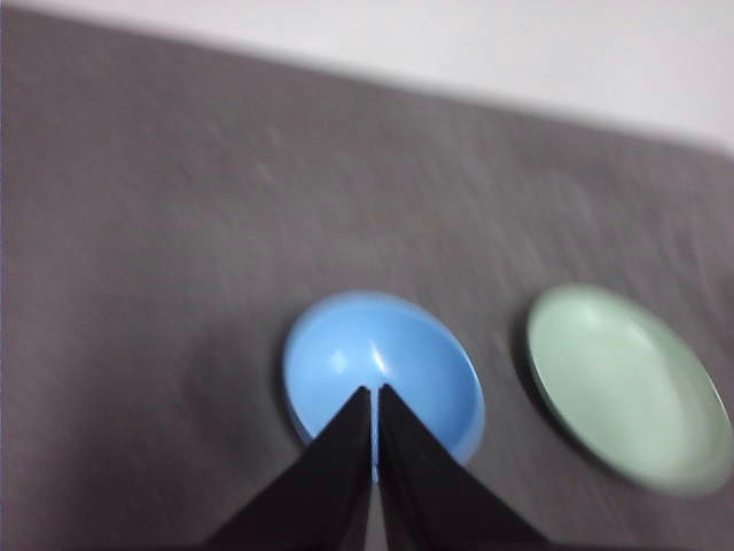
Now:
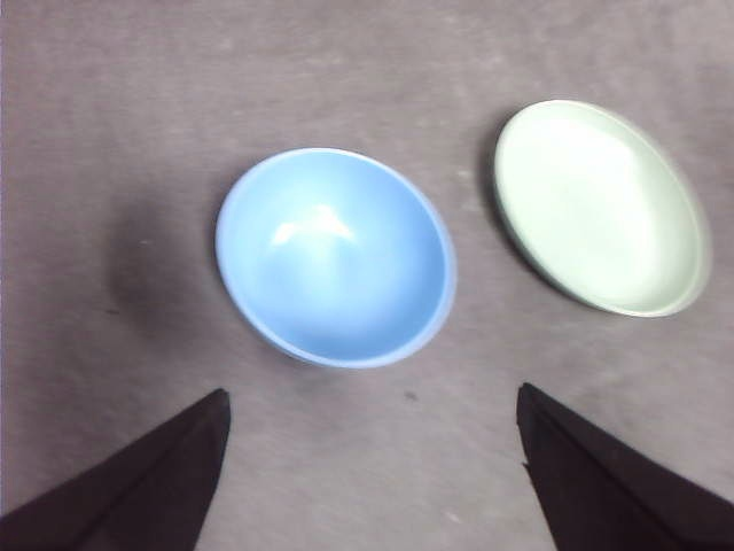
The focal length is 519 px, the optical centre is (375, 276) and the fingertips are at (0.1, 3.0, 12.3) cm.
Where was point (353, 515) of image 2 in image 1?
out of view
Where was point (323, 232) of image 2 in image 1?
[374, 372]
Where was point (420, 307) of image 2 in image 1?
[450, 441]
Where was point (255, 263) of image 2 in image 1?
[314, 386]
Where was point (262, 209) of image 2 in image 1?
[325, 344]
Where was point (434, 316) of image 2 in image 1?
[462, 448]
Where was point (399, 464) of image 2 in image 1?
out of view
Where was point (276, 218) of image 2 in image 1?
[335, 354]
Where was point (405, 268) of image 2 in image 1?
[440, 410]
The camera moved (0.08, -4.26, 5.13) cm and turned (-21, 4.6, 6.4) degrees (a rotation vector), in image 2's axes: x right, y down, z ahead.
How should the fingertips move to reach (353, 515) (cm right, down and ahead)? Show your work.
Match in image 1: out of view, so can't triangulate
Depth by eye ≈ 29.5 cm
Right of the camera = (x - centre x) · depth / focal length = (353 - 375) · 29.5 / 519 = -1.3 cm
Down from the camera = (y - centre y) · depth / focal length = (515 - 276) · 29.5 / 519 = 13.6 cm
From the fingertips = (right, down, depth) - fingertips = (-1.3, 13.6, 29.5) - (0.1, 3.0, 12.3) = (-1.4, 10.6, 17.2) cm
If I closed now, would that point be between the fingertips? no
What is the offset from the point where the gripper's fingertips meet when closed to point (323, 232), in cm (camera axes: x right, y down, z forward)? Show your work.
Match in image 1: (374, 372)
Lens distortion: small
Corrected for the turn = (374, 372) rotated by (21, -4.6, -6.4) degrees = (332, 182)
Disparity in y = 182 - 232 = -50 px
Pixels from centre = 182 - 276 = -94 px
Depth = (focal length · move down - pixels from centre · move ahead) / disparity = (519 · (-4.26) - (-94) · 5.13) / (-50) = (-2210.94 - (-482.22)) / (-50) = -1728.72 / (-50) = 34.6 cm
Right of the camera = (x - centre x) · depth / focal length = (323 - 375) · 34.6 / 519 = -3.5 cm
Down from the camera = (y - centre y) · depth / focal length = (232 - 276) · 34.6 / 519 = -2.9 cm
From the fingertips = (right, down, depth) - fingertips = (-3.5, -2.9, 34.6) - (0.1, 3.0, 12.3) = (-3.6, -5.9, 22.3) cm
If I closed now, would that point be between the fingertips? no
